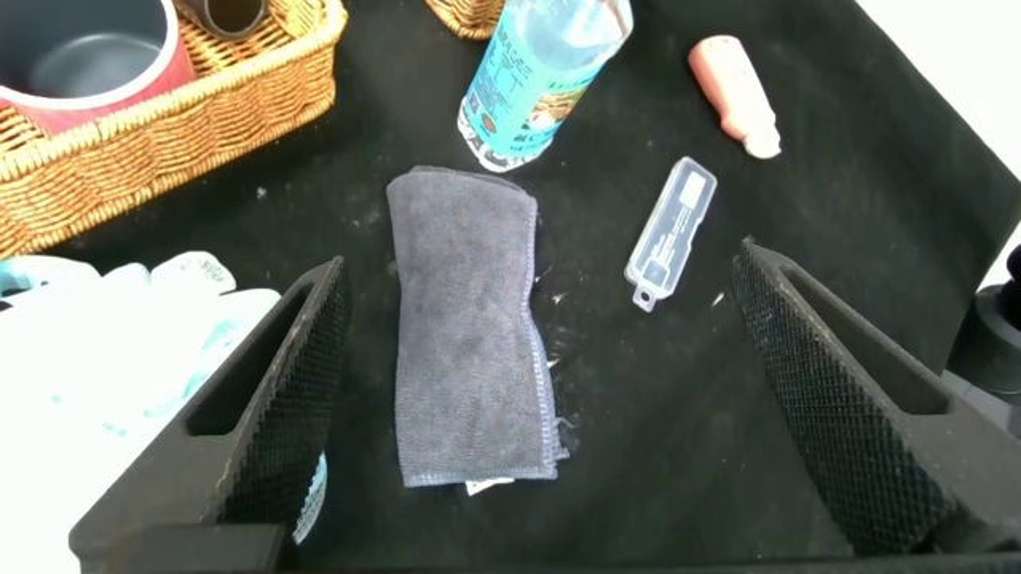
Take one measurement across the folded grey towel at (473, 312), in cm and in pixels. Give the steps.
True size ≈ 17.3 cm
Edge pixels: (464, 173), (484, 480)
Size in pixels = sqrt((484 - 464)^2 + (480 - 173)^2) = 308 px
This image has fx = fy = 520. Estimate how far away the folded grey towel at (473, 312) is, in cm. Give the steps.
Distance = focal length * true size / size in pixels = 520 * 17.3 / 308 = 29.2 cm
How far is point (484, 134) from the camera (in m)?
0.34
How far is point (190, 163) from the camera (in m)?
0.28
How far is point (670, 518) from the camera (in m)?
0.31
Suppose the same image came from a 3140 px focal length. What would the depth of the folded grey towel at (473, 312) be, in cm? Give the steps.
Distance = focal length * true size / size in pixels = 3140 * 17.3 / 308 = 176.4 cm
